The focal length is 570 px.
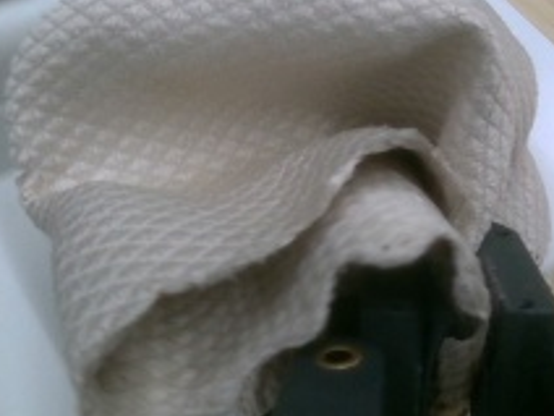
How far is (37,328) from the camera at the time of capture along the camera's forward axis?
112 millimetres

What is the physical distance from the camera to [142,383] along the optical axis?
0.290ft

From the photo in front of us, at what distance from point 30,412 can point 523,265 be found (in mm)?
86

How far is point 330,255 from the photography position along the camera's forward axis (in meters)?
0.079

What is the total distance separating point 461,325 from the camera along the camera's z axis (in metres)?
0.075

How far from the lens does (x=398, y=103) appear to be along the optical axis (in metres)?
0.088

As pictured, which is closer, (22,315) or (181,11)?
(181,11)

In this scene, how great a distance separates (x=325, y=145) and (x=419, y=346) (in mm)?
35

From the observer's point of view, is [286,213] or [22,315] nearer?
[286,213]

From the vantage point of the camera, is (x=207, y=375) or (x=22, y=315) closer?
(x=207, y=375)

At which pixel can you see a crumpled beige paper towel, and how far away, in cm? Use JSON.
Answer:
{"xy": [254, 126], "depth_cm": 9.1}

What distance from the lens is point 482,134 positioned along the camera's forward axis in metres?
0.085

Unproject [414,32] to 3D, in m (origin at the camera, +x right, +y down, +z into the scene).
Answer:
(0.020, -0.025, 0.080)

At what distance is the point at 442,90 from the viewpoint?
0.085m

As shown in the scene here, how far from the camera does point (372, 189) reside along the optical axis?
0.270 ft

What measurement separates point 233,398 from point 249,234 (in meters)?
0.026

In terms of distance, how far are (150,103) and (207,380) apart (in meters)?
0.042

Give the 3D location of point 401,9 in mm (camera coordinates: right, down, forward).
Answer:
(18, -28, 79)
